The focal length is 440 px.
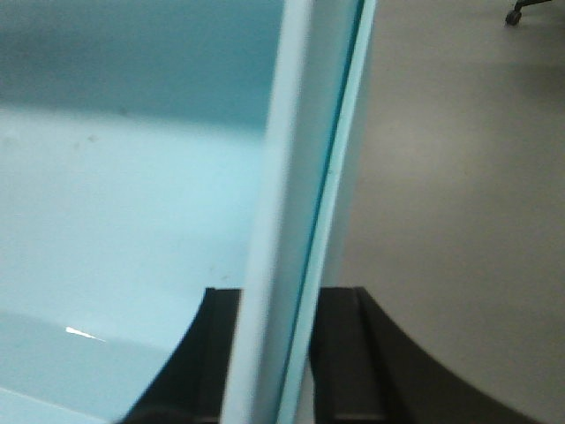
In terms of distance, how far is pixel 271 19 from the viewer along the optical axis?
21.9 cm

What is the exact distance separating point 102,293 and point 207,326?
14.5cm

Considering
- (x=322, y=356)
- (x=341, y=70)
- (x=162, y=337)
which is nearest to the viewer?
(x=322, y=356)

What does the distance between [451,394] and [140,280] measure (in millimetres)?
176

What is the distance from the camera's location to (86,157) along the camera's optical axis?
0.719 feet

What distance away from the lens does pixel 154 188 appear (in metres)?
0.219

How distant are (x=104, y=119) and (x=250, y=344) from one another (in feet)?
0.571

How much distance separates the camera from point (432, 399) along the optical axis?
0.226ft

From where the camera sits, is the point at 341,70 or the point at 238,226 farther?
the point at 238,226

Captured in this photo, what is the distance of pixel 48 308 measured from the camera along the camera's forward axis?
22.2cm

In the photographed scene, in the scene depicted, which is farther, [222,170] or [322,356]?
[222,170]

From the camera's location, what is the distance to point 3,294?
0.724 ft

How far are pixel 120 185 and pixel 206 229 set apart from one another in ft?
0.158

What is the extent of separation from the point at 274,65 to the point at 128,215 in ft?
0.349

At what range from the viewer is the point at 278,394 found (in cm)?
10.1

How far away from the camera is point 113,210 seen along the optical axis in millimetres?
219

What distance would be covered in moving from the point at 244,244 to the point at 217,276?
0.021 m

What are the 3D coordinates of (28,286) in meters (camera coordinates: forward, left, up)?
(0.225, 0.130, -0.046)

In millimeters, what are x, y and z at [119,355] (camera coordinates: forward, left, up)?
(215, 79, -78)

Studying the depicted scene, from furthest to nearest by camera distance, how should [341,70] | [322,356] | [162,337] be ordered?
[162,337], [341,70], [322,356]

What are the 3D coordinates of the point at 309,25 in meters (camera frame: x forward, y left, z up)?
(0.083, -0.005, 0.033)

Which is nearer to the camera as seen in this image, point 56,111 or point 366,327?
point 366,327

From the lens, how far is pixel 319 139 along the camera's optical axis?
0.112 metres
